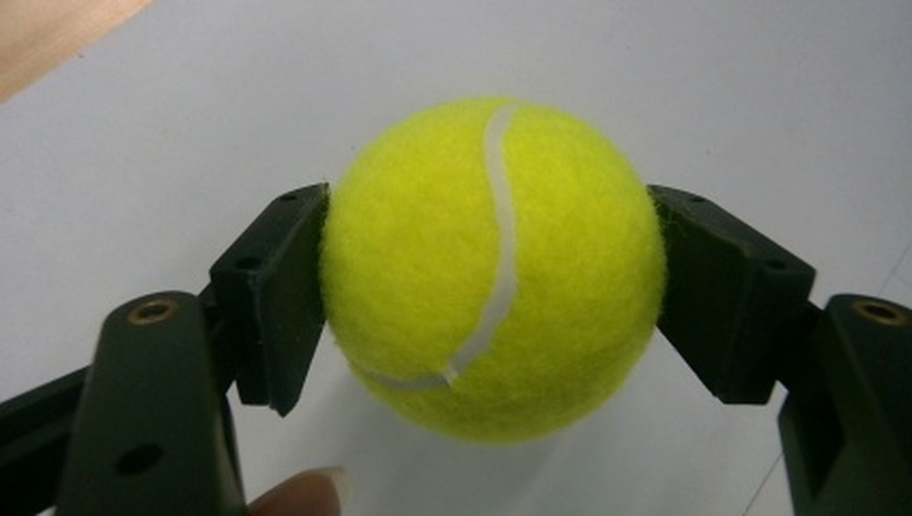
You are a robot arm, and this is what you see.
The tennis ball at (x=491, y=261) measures 6.8 centimetres across.
